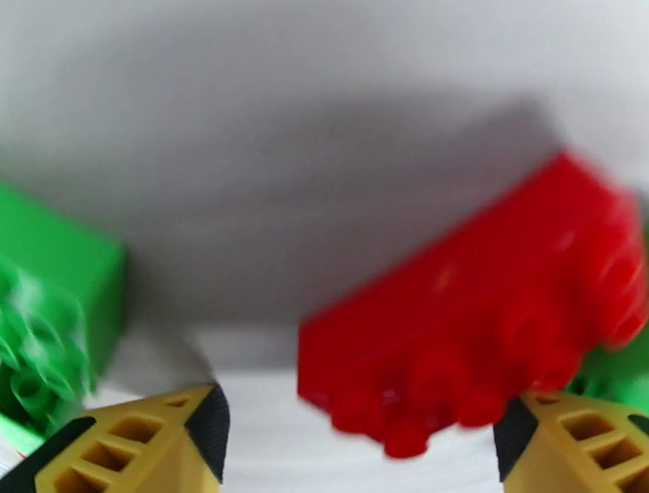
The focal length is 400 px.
(1) the depth at the red brick at (476, 312) (centimetres)?
Solution: About 5.2 cm
(2) how far away is the point at (433, 419) from the camera in this shot
(in centimetres)
Solution: About 6.4 cm
(3) What is the Euclidean distance between the red brick at (476, 312) and the point at (480, 126) (centimetres)?
Solution: About 2.9 cm
(4) How far does the camera sit from the point at (173, 403) (centimetres)?
Solution: About 7.9 cm
(5) Which has more distance from the camera: the point at (283, 478) or the point at (306, 246)?
Solution: The point at (283, 478)
